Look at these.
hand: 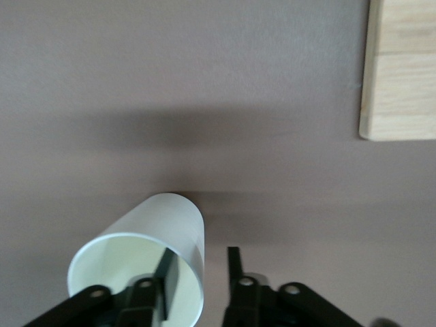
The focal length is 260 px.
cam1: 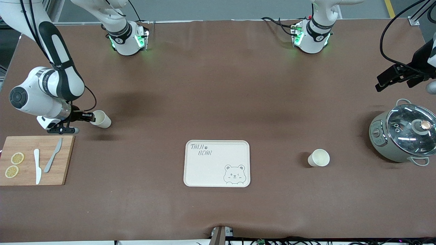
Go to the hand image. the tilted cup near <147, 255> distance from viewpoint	200 mm
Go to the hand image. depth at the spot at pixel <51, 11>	183 mm
